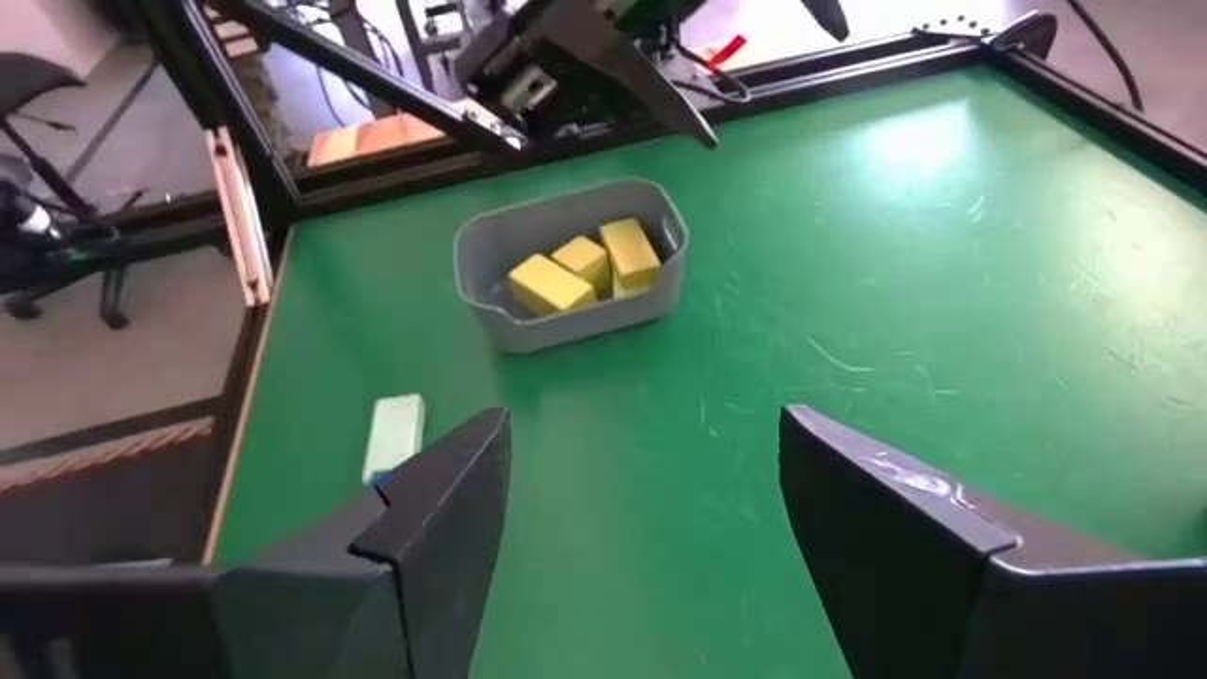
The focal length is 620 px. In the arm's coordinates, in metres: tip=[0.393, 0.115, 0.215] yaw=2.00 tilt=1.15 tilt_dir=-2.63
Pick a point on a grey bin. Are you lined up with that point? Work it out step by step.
Grey bin: pixel (525, 229)
Where the gripper would land, going straight down: below the picture
Offset right in the picture ≈ -0.097 m
Offset up in the picture ≈ 0.316 m
Picture right, in the arm's axes = (cos(yaw), sin(yaw)) = (cos(2.00), sin(2.00)) = (-0.416, 0.909)
Picture up, in the arm's axes = (-sin(yaw), cos(yaw)) = (-0.909, -0.416)
Move = offset right * picture right + offset up * picture up = -0.097 * (-0.416, 0.909) + 0.316 * (-0.909, -0.416) = (-0.247, -0.220) m
Goal = tip + move = (0.393, 0.115) + (-0.247, -0.220) = (0.146, -0.105) m
Length of the move = sqrt((-0.247)^2 + (-0.220)^2) = 0.331 m
Lined up (within 0.02 m)? 0.331 >= 0.02, so no
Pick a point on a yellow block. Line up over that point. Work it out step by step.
Yellow block: pixel (551, 291)
Where the gripper would land, going straight down: below the picture
Offset right in the picture ≈ -0.077 m
Offset up in the picture ≈ 0.257 m
Picture right, in the arm's axes = (cos(yaw), sin(yaw)) = (cos(2.00), sin(2.00)) = (-0.416, 0.909)
Picture up, in the arm's axes = (-sin(yaw), cos(yaw)) = (-0.909, -0.416)
Move = offset right * picture right + offset up * picture up = -0.077 * (-0.416, 0.909) + 0.257 * (-0.909, -0.416) = (-0.202, -0.177) m
Goal = tip + move = (0.393, 0.115) + (-0.202, -0.177) = (0.191, -0.062) m
Length of the move = sqrt((-0.202)^2 + (-0.177)^2) = 0.269 m
Already lined up (within 0.02 m)? 0.269 >= 0.02, so no
